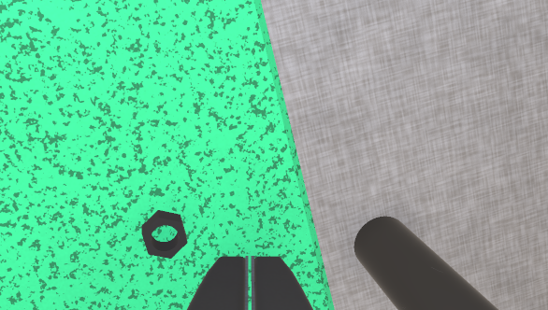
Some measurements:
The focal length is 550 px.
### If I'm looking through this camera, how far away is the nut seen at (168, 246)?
roughly 5.2 in

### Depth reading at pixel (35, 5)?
roughly 4.5 in

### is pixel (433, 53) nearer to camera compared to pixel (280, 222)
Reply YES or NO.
NO

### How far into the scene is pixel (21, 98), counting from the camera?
roughly 4.6 in

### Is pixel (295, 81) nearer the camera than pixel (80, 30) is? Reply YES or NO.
NO

